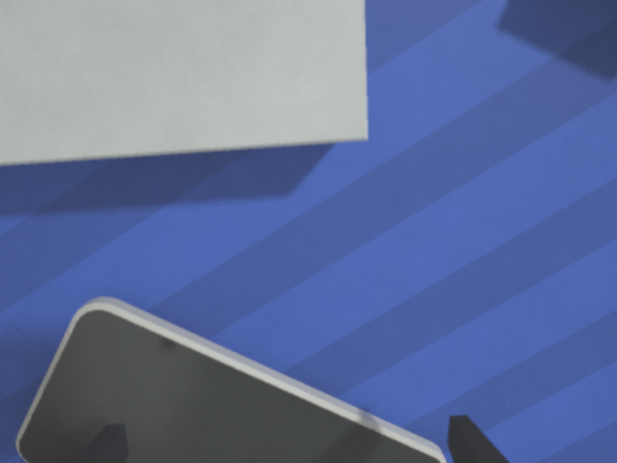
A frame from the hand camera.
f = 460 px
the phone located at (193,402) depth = 0.172m
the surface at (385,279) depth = 0.171m
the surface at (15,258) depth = 0.160m
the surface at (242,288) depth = 0.169m
